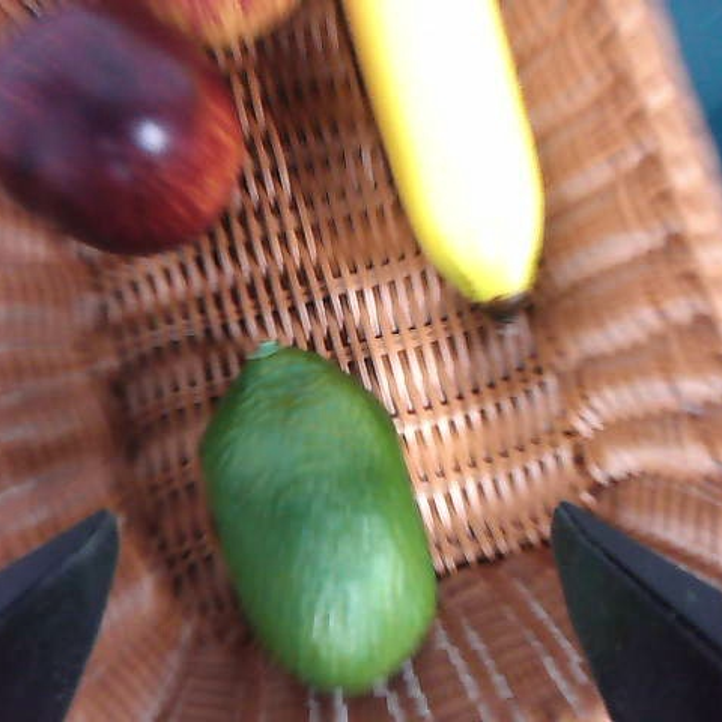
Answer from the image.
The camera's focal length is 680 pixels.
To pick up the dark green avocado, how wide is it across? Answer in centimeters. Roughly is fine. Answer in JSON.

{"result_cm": 5}

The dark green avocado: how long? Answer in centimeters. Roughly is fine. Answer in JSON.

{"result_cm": 9}

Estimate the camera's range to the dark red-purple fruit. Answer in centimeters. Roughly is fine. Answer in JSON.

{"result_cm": 16}

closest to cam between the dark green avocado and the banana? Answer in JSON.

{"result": "dark green avocado"}

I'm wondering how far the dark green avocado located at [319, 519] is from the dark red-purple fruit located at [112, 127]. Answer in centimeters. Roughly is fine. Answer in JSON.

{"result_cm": 10}

